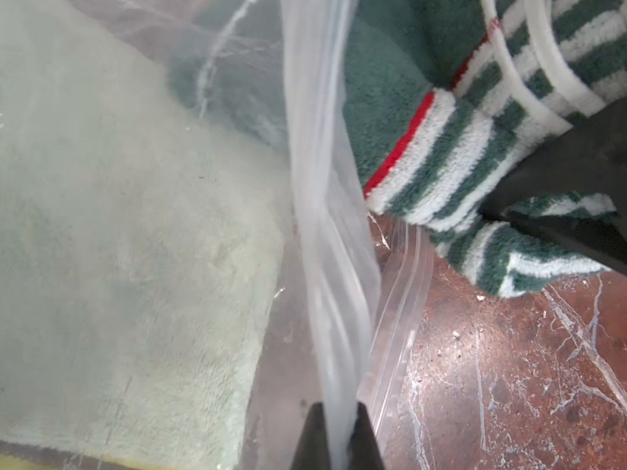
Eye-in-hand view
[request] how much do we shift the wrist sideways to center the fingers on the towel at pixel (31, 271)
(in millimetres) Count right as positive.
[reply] -117
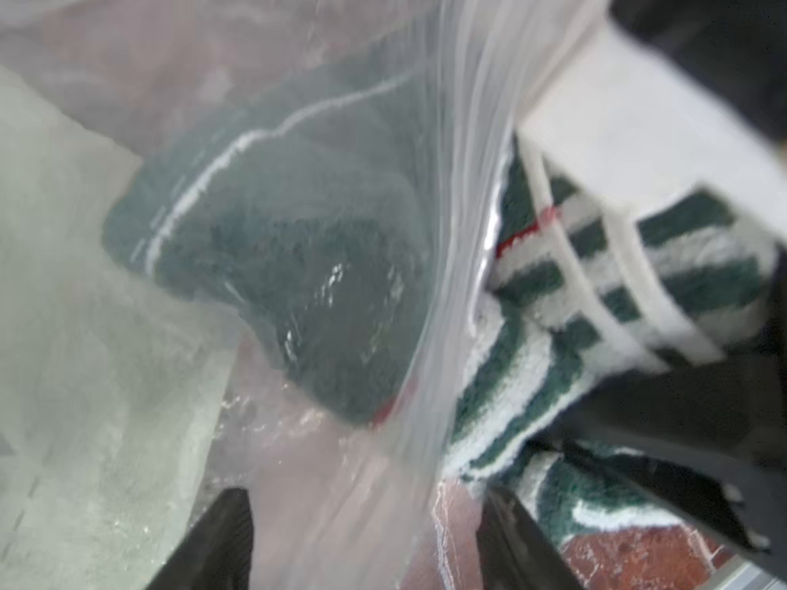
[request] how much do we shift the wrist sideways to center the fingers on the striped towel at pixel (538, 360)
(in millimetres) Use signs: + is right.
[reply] 44
